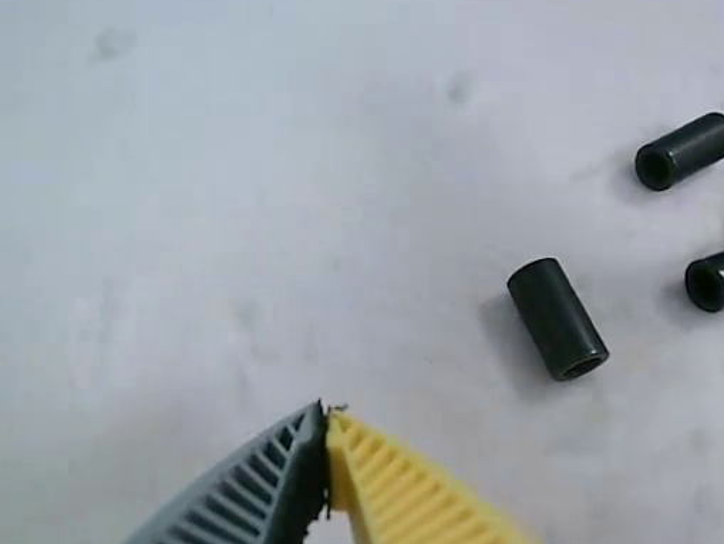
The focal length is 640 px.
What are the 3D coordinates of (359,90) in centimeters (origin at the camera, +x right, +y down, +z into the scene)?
(-0.1, -7.2, 26.0)

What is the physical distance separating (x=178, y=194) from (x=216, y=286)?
0.042 metres

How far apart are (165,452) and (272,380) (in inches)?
1.39

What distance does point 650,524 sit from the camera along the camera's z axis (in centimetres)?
17.1

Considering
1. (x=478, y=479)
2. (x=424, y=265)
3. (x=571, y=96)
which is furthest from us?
(x=571, y=96)

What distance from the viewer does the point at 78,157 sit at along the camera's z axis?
0.234 m

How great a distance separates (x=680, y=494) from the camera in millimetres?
176

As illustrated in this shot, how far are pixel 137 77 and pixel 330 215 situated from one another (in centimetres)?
10.2

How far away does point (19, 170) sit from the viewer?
0.230m

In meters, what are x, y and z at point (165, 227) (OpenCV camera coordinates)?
(-0.066, -0.015, 0.219)

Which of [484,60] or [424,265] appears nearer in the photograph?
[424,265]

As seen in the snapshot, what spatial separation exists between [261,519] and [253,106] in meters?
0.192

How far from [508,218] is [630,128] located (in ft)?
0.232

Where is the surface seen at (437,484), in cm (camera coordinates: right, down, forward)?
(1.2, 3.4, 10.0)

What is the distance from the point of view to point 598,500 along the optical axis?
0.174 meters

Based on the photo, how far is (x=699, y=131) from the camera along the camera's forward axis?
23.2 centimetres

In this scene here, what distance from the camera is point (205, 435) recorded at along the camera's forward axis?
0.588ft

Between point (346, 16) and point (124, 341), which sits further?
point (346, 16)

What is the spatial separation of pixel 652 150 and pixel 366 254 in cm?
10.9

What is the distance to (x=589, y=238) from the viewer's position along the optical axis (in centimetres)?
22.4

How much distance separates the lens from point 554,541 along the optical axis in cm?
16.7

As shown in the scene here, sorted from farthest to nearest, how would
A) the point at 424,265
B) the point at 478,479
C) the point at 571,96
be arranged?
1. the point at 571,96
2. the point at 424,265
3. the point at 478,479
